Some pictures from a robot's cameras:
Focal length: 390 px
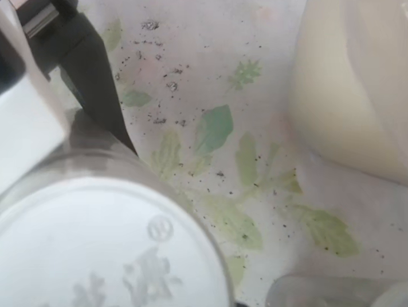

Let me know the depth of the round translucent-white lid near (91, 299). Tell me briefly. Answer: 81 millimetres from the camera.
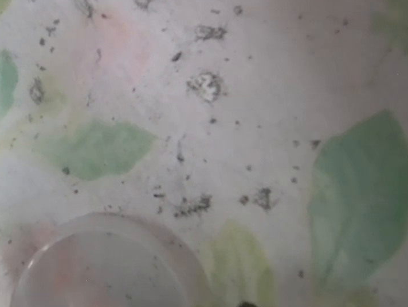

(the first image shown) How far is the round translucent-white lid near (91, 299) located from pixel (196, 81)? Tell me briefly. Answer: Somewhere around 325 millimetres.
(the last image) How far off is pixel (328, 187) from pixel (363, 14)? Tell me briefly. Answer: About 49 millimetres apart.
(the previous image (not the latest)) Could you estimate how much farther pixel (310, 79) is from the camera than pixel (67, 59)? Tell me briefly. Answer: Approximately 178 millimetres.
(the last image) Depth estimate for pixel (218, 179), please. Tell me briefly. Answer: I'd say 128 millimetres.
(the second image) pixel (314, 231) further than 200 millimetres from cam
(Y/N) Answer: N
